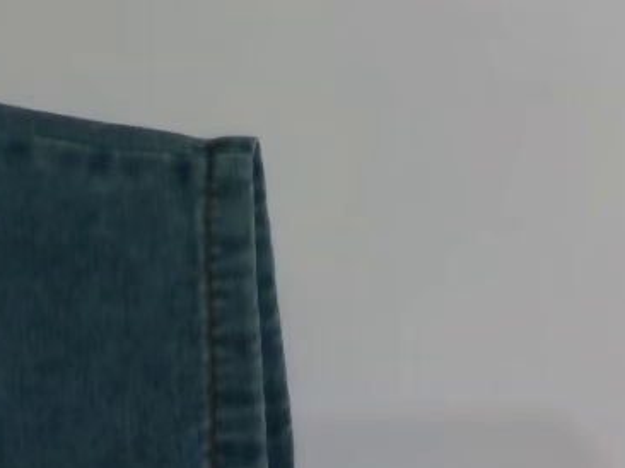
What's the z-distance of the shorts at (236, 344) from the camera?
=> 323 mm
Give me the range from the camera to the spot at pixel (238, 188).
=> 352 mm
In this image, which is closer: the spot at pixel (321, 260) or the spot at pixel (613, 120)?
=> The spot at pixel (321, 260)
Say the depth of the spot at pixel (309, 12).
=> 424 mm
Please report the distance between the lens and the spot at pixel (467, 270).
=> 369 mm
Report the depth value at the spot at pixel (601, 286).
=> 380 mm
